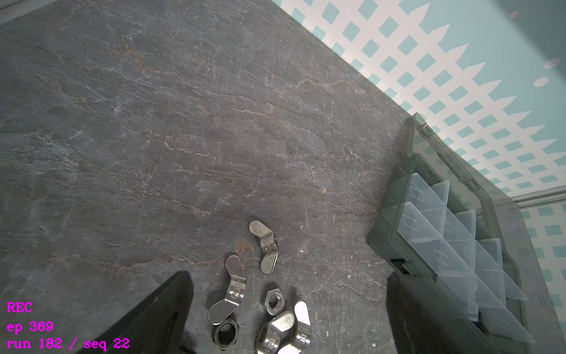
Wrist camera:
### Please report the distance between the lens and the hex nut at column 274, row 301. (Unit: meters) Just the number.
0.210

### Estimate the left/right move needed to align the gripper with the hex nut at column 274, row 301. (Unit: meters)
0.012 to the left

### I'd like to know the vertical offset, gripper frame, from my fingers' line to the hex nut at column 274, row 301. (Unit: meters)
0.123 down

